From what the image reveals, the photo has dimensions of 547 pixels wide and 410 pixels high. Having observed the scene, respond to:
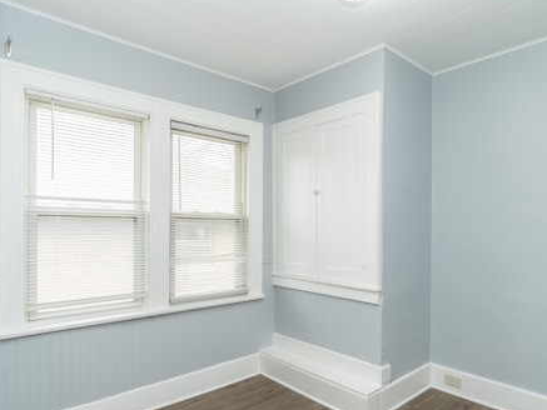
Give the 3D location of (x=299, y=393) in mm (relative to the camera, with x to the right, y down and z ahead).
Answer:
(221, 1558, 2910)

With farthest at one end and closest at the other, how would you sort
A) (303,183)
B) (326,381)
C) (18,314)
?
1. (303,183)
2. (326,381)
3. (18,314)

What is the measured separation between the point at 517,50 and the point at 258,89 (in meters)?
2.12

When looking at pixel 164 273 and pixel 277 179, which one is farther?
pixel 277 179

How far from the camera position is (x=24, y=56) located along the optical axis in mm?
2385

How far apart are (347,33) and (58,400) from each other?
312 centimetres

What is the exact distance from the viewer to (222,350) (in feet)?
10.3

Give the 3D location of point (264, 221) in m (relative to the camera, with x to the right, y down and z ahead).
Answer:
(-0.08, 0.17, 3.52)

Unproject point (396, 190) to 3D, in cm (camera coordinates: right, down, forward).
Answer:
(96, -11, 280)

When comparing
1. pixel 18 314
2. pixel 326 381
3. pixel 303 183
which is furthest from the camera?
pixel 303 183

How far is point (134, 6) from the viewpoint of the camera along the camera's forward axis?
7.81ft

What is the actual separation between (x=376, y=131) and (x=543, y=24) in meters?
1.24

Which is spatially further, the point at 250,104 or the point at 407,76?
the point at 250,104

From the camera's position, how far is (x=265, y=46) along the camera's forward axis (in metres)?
2.82

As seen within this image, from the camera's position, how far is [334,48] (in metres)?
2.82

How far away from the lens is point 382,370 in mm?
2589

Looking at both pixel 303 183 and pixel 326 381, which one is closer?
pixel 326 381

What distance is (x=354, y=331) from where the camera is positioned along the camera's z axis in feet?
9.14

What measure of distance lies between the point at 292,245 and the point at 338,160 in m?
0.90

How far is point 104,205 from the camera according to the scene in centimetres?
265

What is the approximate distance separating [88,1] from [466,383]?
12.4 ft

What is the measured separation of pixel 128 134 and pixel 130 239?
0.78 m

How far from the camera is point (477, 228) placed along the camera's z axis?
2.83 metres
